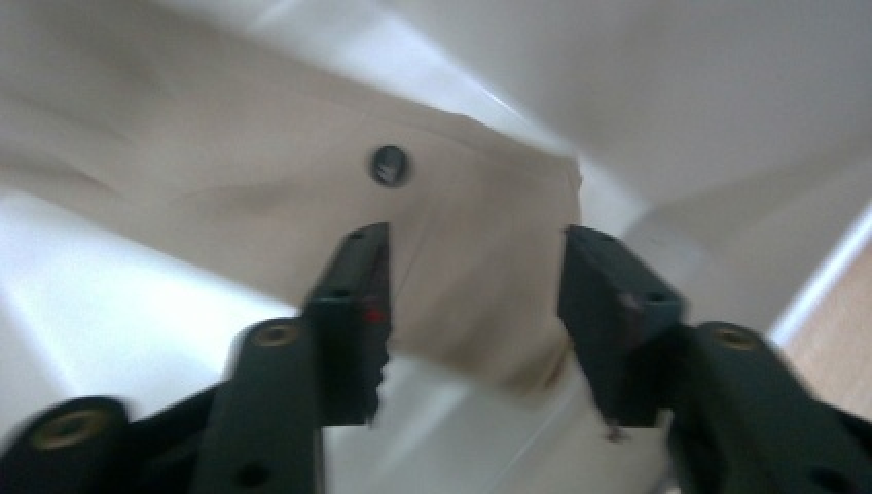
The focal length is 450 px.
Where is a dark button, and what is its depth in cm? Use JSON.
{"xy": [387, 163], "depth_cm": 18.4}
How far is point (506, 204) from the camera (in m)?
0.179
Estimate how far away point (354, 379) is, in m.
0.077
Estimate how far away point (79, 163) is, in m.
0.178
